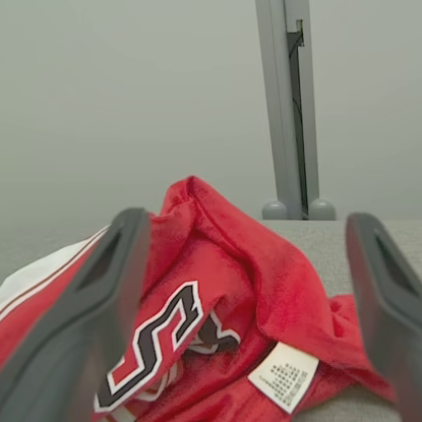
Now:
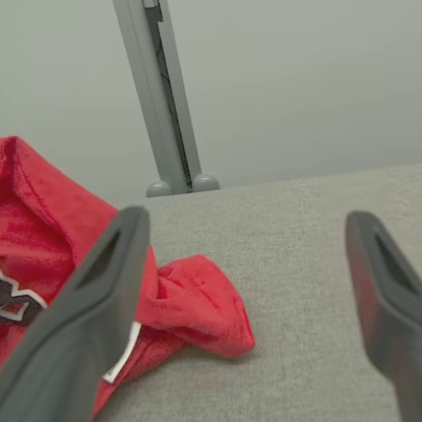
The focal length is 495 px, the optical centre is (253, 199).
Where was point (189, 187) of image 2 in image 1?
[305, 210]
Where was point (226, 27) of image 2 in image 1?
[365, 58]
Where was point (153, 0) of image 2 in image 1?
[296, 25]
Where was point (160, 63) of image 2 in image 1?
[293, 88]
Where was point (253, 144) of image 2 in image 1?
[376, 176]
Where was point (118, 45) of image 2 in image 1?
[257, 67]
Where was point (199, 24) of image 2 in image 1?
[339, 53]
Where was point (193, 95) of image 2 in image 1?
[322, 121]
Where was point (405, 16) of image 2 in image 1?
out of view
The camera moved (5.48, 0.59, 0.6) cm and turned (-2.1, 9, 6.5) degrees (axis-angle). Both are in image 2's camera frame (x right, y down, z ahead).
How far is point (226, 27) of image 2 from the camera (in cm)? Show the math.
Match in image 1: (365, 58)
Lens distortion: small
With the camera's turn undone = (365, 58) rotated by (2.1, -9, -6.5) degrees = (269, 34)
Parallax in x = 269 - 226 = 43 px
Pixels from centre = 269 - 253 = 16 px
Depth = (focal length * move right - pixels from centre * move ahead) / parallax = (495 * 5.48 - 16 * 0.6) / 43 = (2712.6 - 9.6) / 43 = 2703 / 43 = 62.9 cm
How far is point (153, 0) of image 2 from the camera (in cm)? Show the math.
Match in image 1: (296, 25)
Lens distortion: small
With the camera's turn undone = (296, 25) rotated by (2.1, -9, -6.5) degrees = (197, 5)
Parallax in x = 197 - 153 = 44 px
Pixels from centre = 197 - 253 = -56 px
Depth = (focal length * move right - pixels from centre * move ahead) / parallax = (495 * 5.48 - (-56) * 0.6) / 44 = (2712.6 - (-33.6)) / 44 = 2746.2 / 44 = 62.4 cm
